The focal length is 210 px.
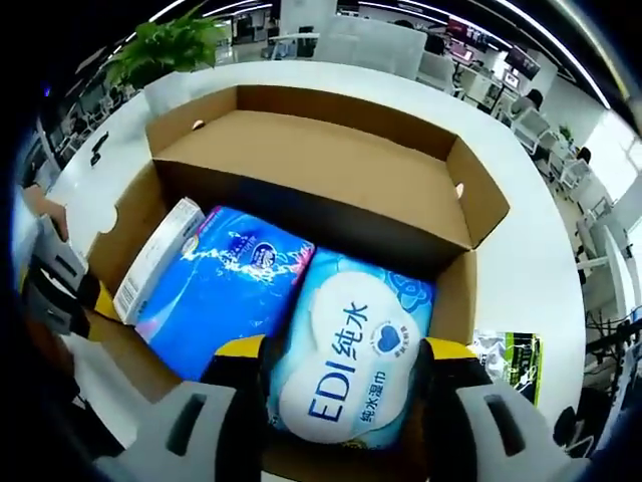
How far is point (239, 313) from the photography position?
119mm

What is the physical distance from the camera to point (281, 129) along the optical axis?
195 millimetres

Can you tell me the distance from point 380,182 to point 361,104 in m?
0.127

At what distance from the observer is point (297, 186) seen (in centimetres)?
13.2

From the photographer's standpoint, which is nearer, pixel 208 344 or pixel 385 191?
pixel 208 344

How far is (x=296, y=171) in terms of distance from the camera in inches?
5.66

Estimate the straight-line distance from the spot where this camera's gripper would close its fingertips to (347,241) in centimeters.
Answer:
6.4

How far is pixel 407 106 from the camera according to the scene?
0.422m

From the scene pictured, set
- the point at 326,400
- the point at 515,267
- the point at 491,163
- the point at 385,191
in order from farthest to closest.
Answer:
1. the point at 491,163
2. the point at 515,267
3. the point at 385,191
4. the point at 326,400

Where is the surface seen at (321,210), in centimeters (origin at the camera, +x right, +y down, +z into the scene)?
(-0.9, -2.4, 13.9)

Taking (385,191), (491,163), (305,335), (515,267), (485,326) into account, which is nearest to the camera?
(305,335)

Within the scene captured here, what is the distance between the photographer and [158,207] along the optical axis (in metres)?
0.168

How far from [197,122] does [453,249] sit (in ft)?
0.952

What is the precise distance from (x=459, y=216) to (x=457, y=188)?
4.4 cm

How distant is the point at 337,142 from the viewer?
0.190m

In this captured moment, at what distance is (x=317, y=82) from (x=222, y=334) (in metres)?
0.611

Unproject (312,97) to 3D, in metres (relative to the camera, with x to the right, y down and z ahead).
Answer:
(-0.027, -0.180, 0.211)

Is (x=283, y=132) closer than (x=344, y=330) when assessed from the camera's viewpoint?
No

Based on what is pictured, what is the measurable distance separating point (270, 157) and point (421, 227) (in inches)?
4.90

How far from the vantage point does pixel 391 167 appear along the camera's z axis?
0.574 ft

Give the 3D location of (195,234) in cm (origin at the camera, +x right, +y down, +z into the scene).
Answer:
(-11.1, -0.9, 14.2)

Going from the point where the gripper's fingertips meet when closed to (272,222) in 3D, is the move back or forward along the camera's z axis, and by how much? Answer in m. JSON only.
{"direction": "forward", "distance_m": 0.033}

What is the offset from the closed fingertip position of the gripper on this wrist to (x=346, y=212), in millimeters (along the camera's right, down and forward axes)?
(-4, -77, 7)

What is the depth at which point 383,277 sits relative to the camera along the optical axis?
5.73 inches

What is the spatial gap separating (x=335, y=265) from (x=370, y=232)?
3.3 cm

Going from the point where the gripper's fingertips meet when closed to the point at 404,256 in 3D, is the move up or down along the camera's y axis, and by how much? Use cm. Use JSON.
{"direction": "up", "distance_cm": 4.8}

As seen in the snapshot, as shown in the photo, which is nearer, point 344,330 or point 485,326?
point 344,330
